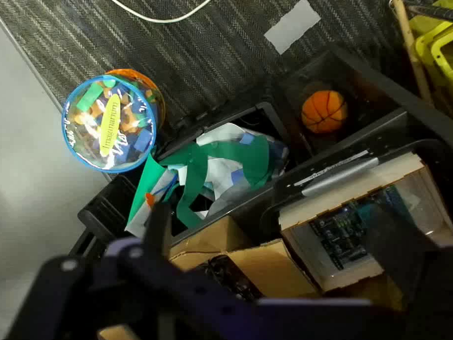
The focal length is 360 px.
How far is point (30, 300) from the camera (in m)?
0.090
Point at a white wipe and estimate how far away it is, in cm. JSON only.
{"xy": [299, 20], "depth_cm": 127.8}
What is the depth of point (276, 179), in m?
0.683
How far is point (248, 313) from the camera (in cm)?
8.2
